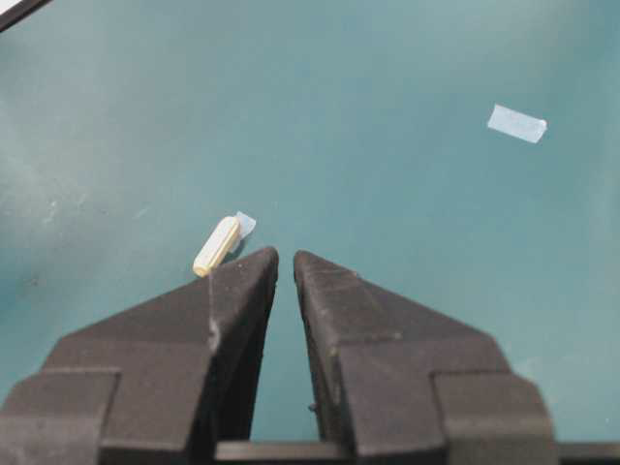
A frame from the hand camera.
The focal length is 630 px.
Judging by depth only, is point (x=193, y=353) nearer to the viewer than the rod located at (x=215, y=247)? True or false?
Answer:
True
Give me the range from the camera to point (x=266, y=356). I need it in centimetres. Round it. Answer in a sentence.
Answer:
Relative to the camera, point (x=266, y=356) sits at a depth of 21 cm.
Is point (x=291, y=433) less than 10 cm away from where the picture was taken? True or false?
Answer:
False
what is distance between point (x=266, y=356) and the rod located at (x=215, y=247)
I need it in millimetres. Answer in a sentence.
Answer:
In the real scene, point (x=266, y=356) and the rod located at (x=215, y=247) are separated by 43 mm, point to point.
